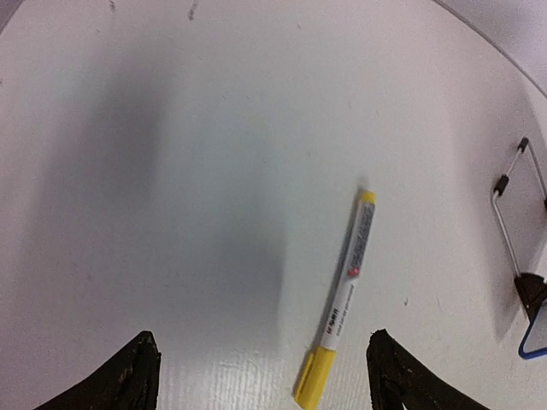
Prompt: does the gripper need to shift left to line up with the yellow cap @ (314, 375)
[A] Yes
[B] No
Response: [B]

Prompt: How much more must the gripper move forward for its fingers to be level with the yellow cap @ (314, 375)?
[A] 61 millimetres
[B] 29 millimetres
Response: [B]

Prompt: in my own camera frame should I move up or down so I'm pointing straight at the yellow cap @ (314, 375)
[A] down
[B] up
Response: [A]

